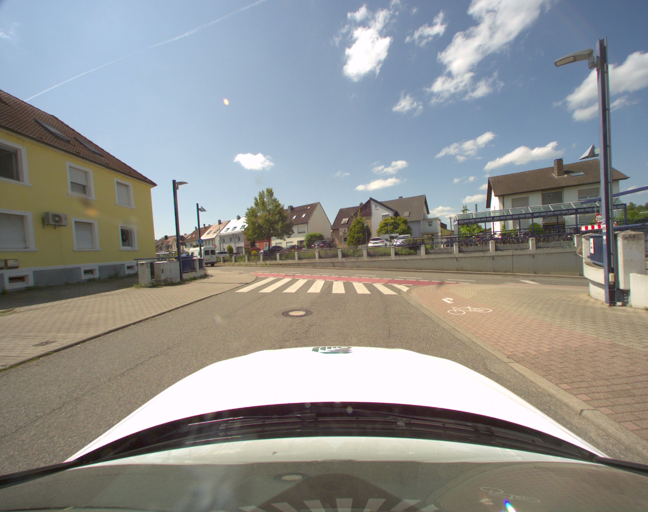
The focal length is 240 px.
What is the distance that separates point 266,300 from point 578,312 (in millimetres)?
7615

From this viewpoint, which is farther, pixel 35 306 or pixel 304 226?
pixel 304 226

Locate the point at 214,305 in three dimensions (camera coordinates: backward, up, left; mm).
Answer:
(-7330, -1516, 3445)

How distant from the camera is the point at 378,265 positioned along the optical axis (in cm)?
2245

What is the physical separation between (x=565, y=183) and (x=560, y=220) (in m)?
4.77

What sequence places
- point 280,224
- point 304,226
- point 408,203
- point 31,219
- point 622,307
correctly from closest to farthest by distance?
point 622,307
point 31,219
point 280,224
point 408,203
point 304,226

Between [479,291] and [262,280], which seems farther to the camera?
[262,280]

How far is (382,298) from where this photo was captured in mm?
8103

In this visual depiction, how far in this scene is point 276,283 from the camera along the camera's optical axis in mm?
12350

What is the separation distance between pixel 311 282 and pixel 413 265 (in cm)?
1203

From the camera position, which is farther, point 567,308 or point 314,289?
point 314,289

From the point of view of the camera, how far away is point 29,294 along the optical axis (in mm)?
10043

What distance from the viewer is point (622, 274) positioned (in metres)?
5.05

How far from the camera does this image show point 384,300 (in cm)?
789

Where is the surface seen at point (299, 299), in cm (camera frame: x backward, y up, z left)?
(-794, -146, 94)

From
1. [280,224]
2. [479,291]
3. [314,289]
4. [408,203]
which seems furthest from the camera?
[408,203]

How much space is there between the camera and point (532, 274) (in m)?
17.8

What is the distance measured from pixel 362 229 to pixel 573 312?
113ft

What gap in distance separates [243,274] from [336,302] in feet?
42.3

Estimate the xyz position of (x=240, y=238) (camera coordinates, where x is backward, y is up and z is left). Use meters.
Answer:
(-65.68, 4.20, 23.74)

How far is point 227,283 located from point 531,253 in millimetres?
21268

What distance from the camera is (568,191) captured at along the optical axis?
30662 millimetres

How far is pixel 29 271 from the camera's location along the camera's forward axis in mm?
11246
